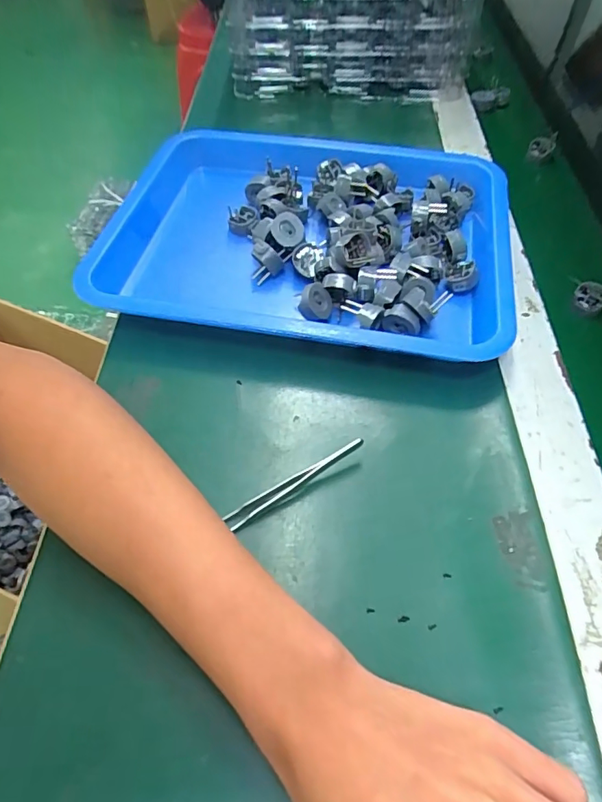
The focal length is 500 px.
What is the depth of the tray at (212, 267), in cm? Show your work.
Edges: (80, 259), (515, 323)
Actual span ~ 38.1 cm
Span in the image = sqrt((515 - 80)**2 + (323 - 259)**2) = 440 px
Depth = focal length * actual span / span in the image = 500 * 38.1 / 440 = 43.3 cm
